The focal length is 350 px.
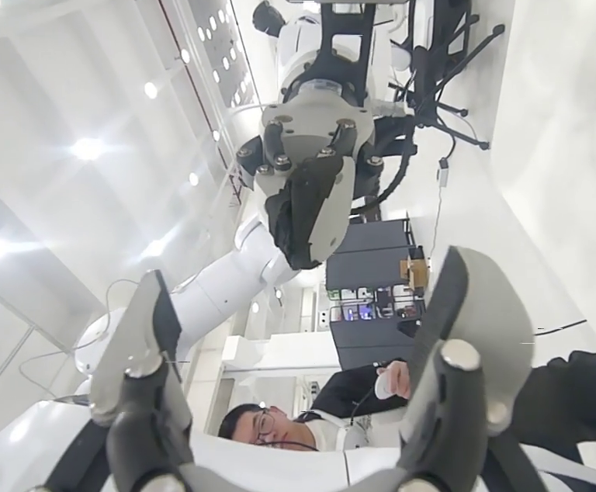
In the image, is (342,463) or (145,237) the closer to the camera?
(342,463)

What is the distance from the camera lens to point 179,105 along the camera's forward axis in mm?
5746

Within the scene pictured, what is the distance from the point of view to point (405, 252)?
4990 mm

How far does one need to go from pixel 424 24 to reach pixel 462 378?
2925 millimetres

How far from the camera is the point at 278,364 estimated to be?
5.462 metres

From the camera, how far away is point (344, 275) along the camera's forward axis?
5384mm

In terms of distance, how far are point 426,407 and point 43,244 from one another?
4.962 meters

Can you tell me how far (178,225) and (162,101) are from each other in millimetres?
1961

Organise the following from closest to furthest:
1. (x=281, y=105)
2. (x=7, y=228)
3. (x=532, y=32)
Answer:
(x=281, y=105), (x=532, y=32), (x=7, y=228)

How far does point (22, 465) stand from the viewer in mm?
309

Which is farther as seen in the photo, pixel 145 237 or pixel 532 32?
pixel 145 237

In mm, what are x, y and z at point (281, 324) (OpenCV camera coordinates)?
(-305, 1438, 6166)

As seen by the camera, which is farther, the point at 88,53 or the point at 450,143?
the point at 88,53

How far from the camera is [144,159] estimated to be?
203.32 inches

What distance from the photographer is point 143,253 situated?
5101mm

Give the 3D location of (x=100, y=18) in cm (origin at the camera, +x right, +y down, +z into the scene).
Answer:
(-263.7, -301.4, 472.3)

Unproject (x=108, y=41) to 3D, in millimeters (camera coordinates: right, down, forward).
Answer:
(-2589, -2764, 4809)

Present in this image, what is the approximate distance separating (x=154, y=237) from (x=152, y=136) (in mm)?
1528

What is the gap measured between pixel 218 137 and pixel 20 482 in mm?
6624

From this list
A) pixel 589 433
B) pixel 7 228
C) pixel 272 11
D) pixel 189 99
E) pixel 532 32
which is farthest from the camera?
pixel 189 99

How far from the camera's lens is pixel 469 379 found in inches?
2.85

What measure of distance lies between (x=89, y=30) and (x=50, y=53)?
678mm

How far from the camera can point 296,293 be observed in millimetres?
6314
